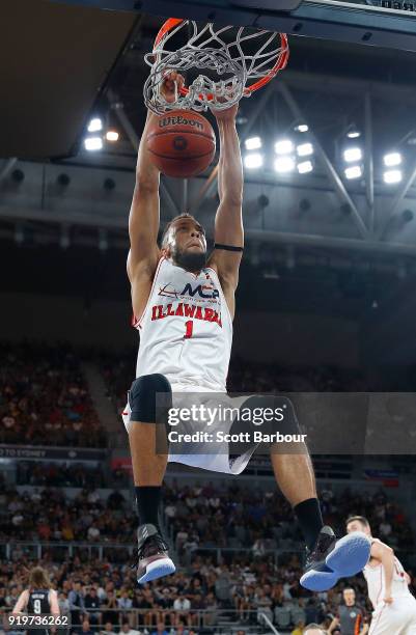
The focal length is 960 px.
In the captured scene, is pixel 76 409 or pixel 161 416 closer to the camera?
pixel 161 416

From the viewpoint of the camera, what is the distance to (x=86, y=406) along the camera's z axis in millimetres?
25078

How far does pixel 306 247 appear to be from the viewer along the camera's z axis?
21.9 meters

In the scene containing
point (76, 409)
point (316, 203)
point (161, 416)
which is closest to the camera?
point (161, 416)

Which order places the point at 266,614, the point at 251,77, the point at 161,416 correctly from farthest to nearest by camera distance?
the point at 266,614 → the point at 251,77 → the point at 161,416

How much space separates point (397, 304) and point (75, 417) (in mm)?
9662

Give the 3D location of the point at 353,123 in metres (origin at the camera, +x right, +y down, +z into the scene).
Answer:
(3.30, -4.39, 21.84)

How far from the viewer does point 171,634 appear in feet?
50.1

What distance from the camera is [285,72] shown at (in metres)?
20.0

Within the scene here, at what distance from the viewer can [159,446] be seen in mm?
5457

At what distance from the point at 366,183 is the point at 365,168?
0.30 m

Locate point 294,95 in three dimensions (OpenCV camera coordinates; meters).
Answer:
(2.00, -5.15, 22.39)

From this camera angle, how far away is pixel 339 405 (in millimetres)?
15438

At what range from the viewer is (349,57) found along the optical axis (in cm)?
2086

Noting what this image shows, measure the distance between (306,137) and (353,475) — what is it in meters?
9.20

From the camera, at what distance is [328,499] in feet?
75.9

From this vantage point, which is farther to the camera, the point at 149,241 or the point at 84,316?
the point at 84,316

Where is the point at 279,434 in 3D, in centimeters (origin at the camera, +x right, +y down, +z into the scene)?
(41, 67, 552)

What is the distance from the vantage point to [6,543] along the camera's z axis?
18.5 m

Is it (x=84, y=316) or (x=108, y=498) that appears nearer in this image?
(x=108, y=498)

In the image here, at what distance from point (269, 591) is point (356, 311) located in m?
13.2

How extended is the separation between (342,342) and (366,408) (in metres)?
14.2

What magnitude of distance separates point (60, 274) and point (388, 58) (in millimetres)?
11146
